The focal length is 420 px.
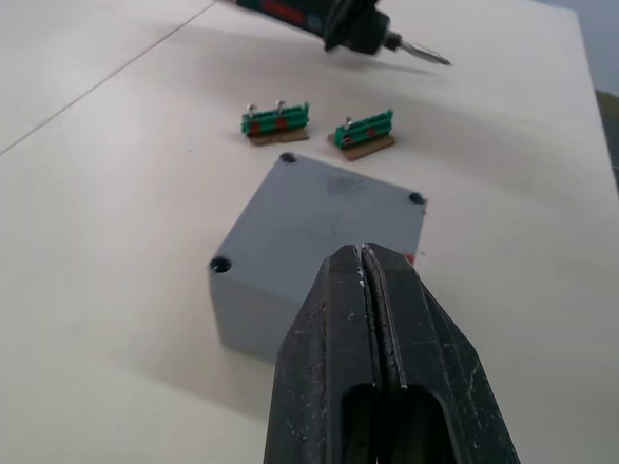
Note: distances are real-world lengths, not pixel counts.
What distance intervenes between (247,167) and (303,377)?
0.23m

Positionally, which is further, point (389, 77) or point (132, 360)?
point (389, 77)

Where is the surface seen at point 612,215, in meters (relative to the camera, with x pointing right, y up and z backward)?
(0.216, 0.012, -0.287)

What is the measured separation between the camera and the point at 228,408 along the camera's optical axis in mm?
175

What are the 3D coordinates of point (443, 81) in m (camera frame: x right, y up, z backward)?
(0.121, 0.135, -0.367)

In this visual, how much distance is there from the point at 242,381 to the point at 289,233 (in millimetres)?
69

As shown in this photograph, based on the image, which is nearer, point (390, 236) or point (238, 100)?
point (390, 236)

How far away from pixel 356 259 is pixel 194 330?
0.447 ft

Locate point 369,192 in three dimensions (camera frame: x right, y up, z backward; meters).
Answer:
(0.028, 0.018, -0.191)

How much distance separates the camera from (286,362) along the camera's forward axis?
0.06 metres

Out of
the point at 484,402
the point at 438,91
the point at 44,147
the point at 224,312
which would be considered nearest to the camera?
the point at 484,402

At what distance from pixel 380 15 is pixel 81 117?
24.7cm

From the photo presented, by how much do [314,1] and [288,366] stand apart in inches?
13.49

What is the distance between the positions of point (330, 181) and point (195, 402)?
0.368 feet

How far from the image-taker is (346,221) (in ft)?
0.58

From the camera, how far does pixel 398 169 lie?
0.29 metres

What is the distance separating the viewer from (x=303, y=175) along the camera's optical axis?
7.66 inches

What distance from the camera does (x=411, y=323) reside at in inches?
2.57

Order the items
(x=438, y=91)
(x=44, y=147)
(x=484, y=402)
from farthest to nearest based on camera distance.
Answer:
(x=438, y=91) → (x=44, y=147) → (x=484, y=402)

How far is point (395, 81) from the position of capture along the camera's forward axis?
35.6cm

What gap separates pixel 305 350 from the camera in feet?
0.21

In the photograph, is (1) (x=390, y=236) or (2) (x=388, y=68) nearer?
(1) (x=390, y=236)

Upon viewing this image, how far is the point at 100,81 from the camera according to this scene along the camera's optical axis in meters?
0.33
